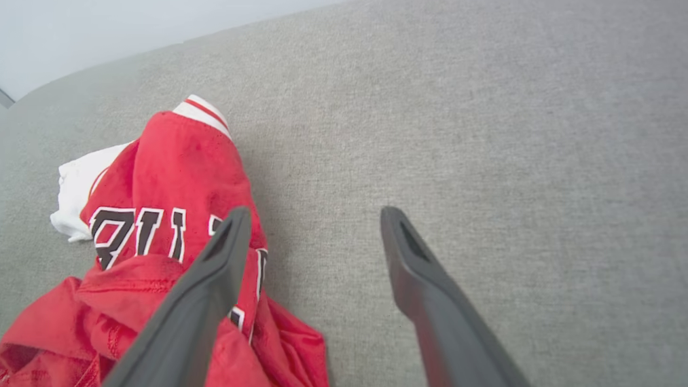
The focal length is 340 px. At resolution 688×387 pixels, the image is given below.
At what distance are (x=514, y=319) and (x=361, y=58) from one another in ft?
0.80

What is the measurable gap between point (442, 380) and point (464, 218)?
5.62 inches

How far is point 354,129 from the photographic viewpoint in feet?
0.85

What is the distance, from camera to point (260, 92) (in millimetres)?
317

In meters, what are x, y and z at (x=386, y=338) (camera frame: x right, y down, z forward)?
(0.022, 0.076, 0.176)

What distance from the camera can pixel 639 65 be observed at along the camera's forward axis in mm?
243

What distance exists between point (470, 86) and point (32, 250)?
1.310 ft

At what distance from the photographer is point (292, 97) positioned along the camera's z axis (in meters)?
0.30

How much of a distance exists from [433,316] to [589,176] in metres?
0.18

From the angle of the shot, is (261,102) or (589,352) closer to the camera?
(589,352)

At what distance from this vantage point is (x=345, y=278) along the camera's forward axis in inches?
7.74

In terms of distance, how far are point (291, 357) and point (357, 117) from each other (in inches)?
6.99

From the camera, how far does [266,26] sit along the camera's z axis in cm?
42.5

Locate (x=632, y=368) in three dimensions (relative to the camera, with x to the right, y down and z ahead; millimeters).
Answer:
(125, 76, 148)

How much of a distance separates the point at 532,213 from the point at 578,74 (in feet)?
0.41

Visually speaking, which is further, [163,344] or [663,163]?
[663,163]

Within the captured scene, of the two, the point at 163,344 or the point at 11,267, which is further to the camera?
the point at 11,267

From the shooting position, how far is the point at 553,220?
190mm

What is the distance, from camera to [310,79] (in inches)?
12.19

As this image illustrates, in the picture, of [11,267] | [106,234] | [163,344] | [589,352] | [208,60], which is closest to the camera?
[163,344]

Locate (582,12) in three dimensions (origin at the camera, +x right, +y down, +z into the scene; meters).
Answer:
(0.200, -0.153, 0.291)

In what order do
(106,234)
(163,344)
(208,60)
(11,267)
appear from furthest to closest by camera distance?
(208,60)
(11,267)
(106,234)
(163,344)

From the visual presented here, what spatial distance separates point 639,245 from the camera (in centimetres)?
17.4
